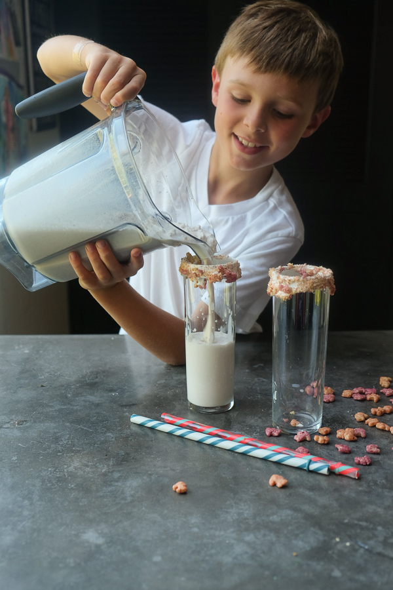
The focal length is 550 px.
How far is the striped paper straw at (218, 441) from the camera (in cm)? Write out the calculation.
Opposite edges: (130, 420), (328, 469)
True span ≈ 26.3 cm
Apparent span = √((328 - 130)² + (469 - 420)²) = 204 px
Distance = focal length × true span / apparent span = 550 × 26.3 / 204 = 70.9 cm
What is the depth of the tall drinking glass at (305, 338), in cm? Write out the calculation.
Opposite edges: (304, 263), (303, 431)
True span ≈ 23.2 cm
Apparent span = √((304 - 303)² + (431 - 263)²) = 168 px
Distance = focal length × true span / apparent span = 550 × 23.2 / 168 = 76.0 cm
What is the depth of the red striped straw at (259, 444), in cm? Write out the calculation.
Opposite edges: (162, 414), (359, 475)
True span ≈ 27.2 cm
Apparent span = √((359 - 162)² + (475 - 414)²) = 206 px
Distance = focal length × true span / apparent span = 550 × 27.2 / 206 = 72.6 cm
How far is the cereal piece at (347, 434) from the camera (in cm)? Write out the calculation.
Opposite edges: (336, 436), (356, 436)
True span ≈ 2.7 cm
Apparent span = 356 - 336 = 20 px
Distance = focal length × true span / apparent span = 550 × 2.7 / 20 = 74.2 cm
